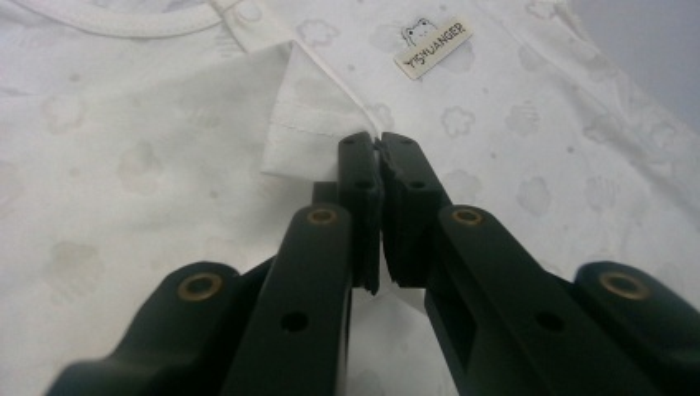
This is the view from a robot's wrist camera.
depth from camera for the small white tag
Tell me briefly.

From the viewpoint of this photo, the small white tag is 6.3 inches away.

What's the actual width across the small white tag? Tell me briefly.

The true width of the small white tag is 0.5 inches.

